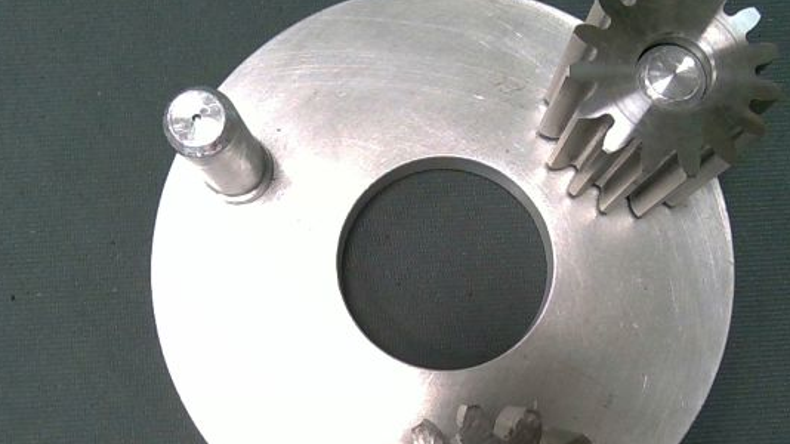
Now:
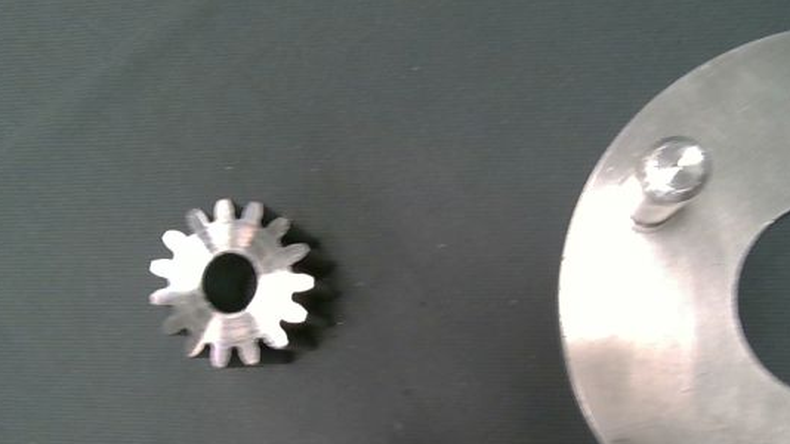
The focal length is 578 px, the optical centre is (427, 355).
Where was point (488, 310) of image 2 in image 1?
[88, 304]
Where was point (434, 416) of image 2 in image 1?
[32, 429]
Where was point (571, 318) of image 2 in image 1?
[163, 304]
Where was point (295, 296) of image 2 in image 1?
out of view
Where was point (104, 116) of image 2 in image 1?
out of view
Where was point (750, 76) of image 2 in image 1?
[336, 38]
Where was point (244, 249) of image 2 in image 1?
out of view
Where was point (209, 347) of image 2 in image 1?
out of view
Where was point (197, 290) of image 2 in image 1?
out of view
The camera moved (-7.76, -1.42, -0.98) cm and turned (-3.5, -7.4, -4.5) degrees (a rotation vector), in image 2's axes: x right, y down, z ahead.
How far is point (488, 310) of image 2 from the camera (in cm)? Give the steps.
Same point in image 1: (88, 304)
Lens distortion: small
Corrected for the turn = (88, 304) rotated by (3.5, 7.4, 4.5) degrees = (185, 250)
Parallax in x = 185 - 488 = -303 px
Pixels from centre = 185 - 427 = -242 px
Depth = (focal length × move right - pixels from centre × move ahead) / parallax = (578 × (-7.76) - (-242) × (-0.98)) / (-303) = (-4485.28 - 237.16) / (-303) = -4722.44 / (-303) = 15.6 cm
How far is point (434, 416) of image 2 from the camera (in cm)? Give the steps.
Same point in image 1: (32, 429)
Lens distortion: small
Corrected for the turn = (32, 429) rotated by (3.5, 7.4, 4.5) degrees = (132, 363)
Parallax in x = 132 - 434 = -302 px
Pixels from centre = 132 - 427 = -295 px
Depth = (focal length × move right - pixels from centre × move ahead) / parallax = (578 × (-7.76) - (-295) × (-0.98)) / (-302) = (-4485.28 - 289.1) / (-302) = -4774.38 / (-302) = 15.8 cm
